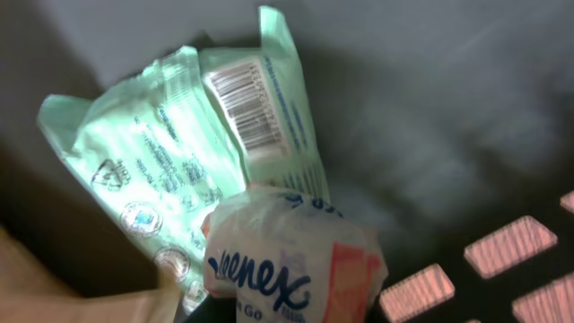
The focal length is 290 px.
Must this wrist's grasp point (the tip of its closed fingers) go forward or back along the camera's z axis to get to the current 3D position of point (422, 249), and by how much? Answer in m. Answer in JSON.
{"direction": "forward", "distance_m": 0.020}

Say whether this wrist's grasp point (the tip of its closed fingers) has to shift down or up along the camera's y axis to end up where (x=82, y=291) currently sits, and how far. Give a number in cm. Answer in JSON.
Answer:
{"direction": "down", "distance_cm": 2.4}

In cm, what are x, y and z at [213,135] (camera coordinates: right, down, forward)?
(-2.2, -0.8, 8.6)

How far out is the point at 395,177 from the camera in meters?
0.11

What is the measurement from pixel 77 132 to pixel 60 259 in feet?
0.22

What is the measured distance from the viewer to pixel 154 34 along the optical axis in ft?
0.30

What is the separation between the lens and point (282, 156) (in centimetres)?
8.9

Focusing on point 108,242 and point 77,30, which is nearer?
point 77,30

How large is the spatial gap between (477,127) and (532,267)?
0.05m

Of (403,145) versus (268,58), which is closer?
(268,58)

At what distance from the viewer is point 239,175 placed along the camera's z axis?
8.9 centimetres

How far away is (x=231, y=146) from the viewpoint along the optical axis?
86mm

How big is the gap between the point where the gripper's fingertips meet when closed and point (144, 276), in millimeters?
71

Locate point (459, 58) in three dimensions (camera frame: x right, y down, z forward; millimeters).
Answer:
(58, -35, 98)

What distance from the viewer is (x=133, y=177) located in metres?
0.09

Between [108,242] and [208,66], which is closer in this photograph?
[208,66]

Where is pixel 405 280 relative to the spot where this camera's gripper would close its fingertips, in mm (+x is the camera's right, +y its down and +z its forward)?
(47, 12, 17)

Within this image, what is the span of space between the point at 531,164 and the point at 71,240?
185mm

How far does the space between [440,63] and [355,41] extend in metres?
0.03

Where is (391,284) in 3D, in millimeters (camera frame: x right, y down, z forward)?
(41, 49, 115)

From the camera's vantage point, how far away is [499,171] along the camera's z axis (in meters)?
0.11

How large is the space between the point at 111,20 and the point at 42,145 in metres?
0.05

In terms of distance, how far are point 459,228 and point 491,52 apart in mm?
65

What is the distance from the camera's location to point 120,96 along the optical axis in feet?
0.30

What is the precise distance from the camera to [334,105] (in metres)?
0.10
